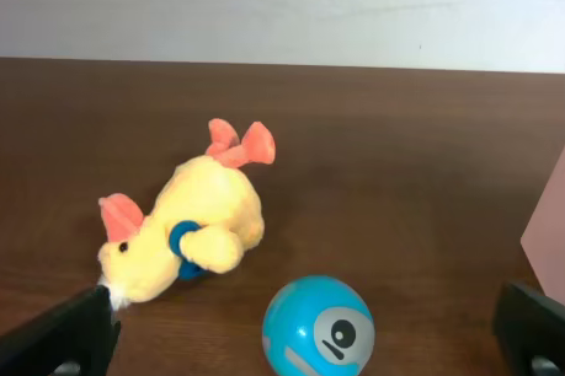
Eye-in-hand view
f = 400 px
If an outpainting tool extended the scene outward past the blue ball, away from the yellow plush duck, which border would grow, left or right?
right
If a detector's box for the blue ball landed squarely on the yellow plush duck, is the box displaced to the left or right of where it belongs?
left
